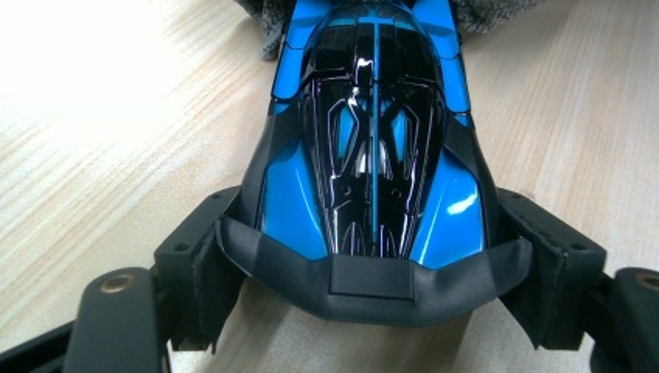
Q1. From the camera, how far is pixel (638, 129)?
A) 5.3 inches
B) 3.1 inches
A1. A) 5.3 inches

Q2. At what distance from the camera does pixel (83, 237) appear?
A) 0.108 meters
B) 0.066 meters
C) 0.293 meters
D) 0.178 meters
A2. A) 0.108 meters

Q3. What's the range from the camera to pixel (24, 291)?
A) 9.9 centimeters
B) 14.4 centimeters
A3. A) 9.9 centimeters

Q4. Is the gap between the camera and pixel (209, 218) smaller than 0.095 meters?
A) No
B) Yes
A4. B) Yes

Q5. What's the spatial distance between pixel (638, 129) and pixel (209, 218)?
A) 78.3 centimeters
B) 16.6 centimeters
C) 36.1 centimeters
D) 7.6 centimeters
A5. B) 16.6 centimeters

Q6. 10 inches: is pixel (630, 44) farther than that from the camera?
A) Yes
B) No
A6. B) No

